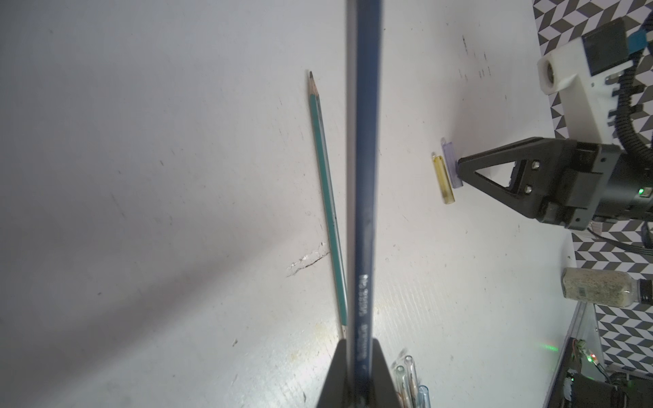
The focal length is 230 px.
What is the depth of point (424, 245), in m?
0.229
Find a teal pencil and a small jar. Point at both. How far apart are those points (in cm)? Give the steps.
Teal pencil: at (314, 97), depth ≈ 16.4 cm
Small jar: at (608, 288), depth ≈ 41.9 cm
Offset in the image plane ≈ 54.4 cm
Depth offset = 41.9 - 16.4 = 25.5 cm
Distance = √(offset in the image plane² + depth offset²) = √(54.4² + 25.5²) = 60.1 cm
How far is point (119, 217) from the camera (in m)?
0.106
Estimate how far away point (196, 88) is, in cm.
12.6
